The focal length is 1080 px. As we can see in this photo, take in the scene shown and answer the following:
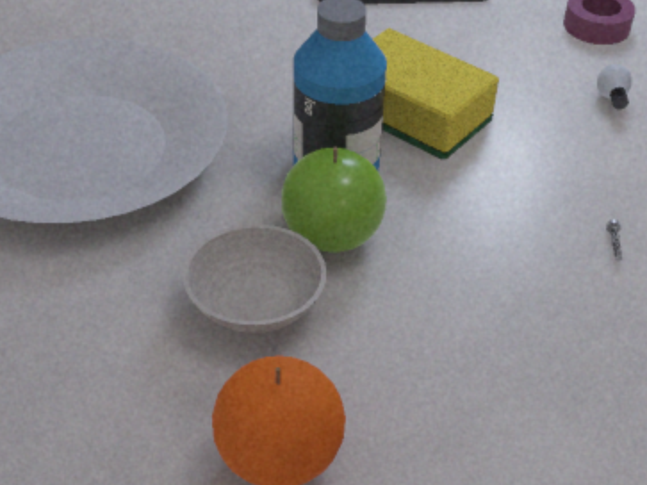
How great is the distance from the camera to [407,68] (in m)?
0.765

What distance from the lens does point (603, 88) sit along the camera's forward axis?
79.7 cm

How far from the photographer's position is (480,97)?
0.749m

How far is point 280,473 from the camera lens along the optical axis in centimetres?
51.6

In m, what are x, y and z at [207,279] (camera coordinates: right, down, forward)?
(-0.069, 0.022, 0.645)

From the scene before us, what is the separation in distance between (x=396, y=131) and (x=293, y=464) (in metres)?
0.319

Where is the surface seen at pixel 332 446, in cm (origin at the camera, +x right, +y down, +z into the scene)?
(0.4, 10.0, 52.5)

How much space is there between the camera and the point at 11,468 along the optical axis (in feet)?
1.825

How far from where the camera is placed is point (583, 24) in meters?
0.857

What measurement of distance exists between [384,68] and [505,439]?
24.8cm

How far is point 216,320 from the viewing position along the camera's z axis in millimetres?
604

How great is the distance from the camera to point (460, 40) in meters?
0.863

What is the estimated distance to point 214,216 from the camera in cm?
70.3

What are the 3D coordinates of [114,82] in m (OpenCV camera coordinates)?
(-0.151, -0.115, 0.795)
